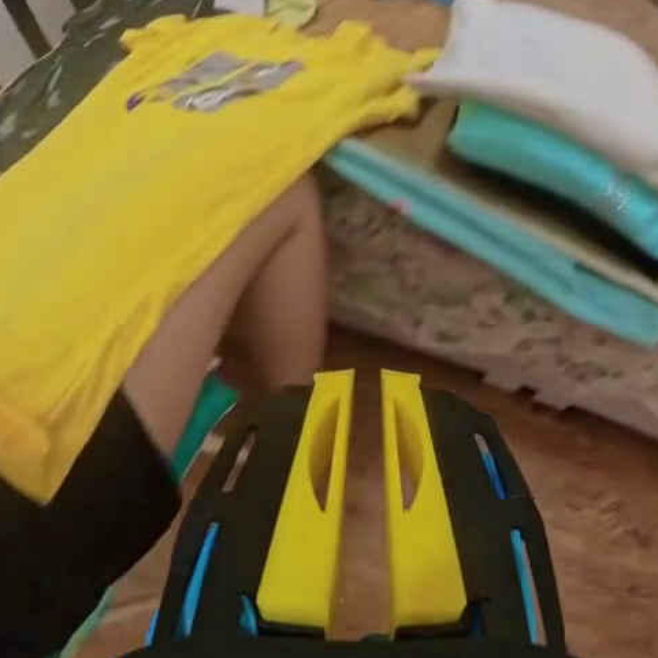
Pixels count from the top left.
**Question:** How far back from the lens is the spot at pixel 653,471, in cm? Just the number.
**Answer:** 71.0

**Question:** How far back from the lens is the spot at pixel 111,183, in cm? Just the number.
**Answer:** 36.5

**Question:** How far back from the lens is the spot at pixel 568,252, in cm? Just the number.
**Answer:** 36.3

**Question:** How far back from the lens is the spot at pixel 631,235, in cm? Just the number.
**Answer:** 31.5

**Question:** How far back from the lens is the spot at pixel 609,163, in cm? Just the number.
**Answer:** 28.6

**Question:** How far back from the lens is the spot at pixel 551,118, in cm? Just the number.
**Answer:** 27.3

